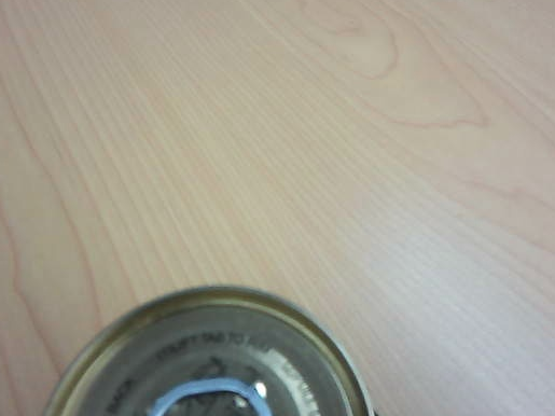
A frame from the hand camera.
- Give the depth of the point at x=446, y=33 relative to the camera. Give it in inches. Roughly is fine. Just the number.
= 11
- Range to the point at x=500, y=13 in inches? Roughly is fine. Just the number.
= 12
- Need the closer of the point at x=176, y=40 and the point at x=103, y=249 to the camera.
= point at x=103, y=249
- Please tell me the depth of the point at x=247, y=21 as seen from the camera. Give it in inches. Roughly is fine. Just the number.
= 12
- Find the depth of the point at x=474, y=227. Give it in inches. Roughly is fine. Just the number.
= 8
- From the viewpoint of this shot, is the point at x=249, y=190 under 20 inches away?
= yep
